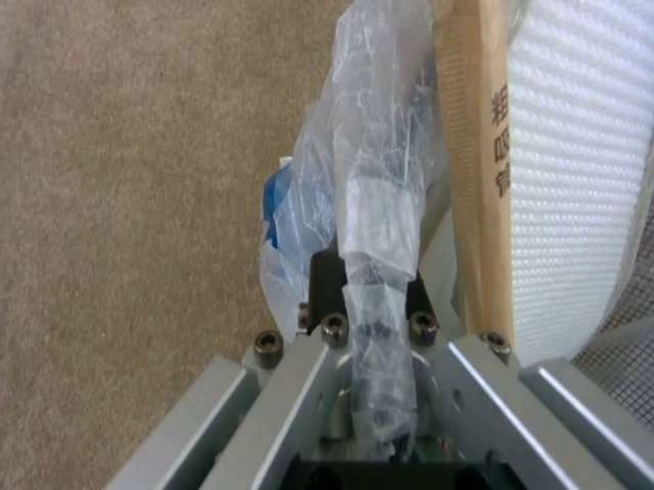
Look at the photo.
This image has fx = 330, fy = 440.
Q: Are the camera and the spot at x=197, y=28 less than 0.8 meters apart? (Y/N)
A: Y
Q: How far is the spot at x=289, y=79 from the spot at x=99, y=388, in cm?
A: 35.6
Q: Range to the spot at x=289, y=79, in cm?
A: 46.3
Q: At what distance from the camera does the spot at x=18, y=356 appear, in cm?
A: 31.4
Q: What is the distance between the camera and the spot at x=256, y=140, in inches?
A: 16.8
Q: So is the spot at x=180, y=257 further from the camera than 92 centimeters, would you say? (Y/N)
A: N
